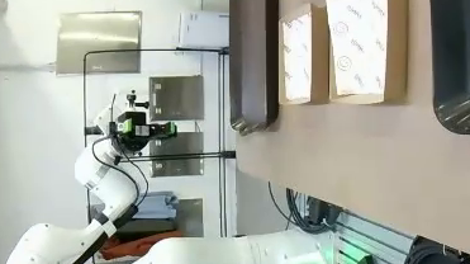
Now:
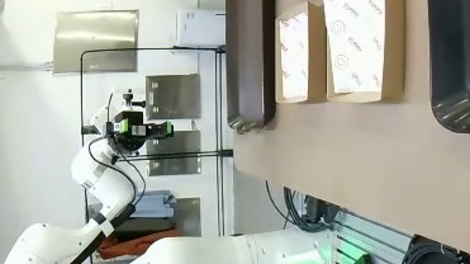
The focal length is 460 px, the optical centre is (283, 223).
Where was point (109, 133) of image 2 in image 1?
[112, 134]
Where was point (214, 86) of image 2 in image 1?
[217, 88]
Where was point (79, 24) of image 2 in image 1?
[82, 25]
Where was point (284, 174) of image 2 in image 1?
[286, 175]
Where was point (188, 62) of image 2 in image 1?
[191, 64]
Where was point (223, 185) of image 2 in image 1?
[225, 187]
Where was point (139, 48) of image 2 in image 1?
[143, 49]
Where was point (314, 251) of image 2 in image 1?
[317, 253]
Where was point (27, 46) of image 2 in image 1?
[30, 47]
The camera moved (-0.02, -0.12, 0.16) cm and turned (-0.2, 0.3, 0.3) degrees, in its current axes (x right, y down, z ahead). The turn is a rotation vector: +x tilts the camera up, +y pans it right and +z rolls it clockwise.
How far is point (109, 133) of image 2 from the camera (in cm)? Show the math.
Same point in image 1: (112, 134)
Lens distortion: too large to triangulate
Depth by eye: about 94.5 cm
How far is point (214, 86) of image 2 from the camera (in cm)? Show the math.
Same point in image 1: (217, 88)
Lens distortion: small
Without the rotation = (217, 88) rotated by (0.2, -0.3, -0.3) degrees = (214, 87)
Shift in y = 87 - 86 = 1 px, too small to triangulate
Depth by eye: about 423.4 cm
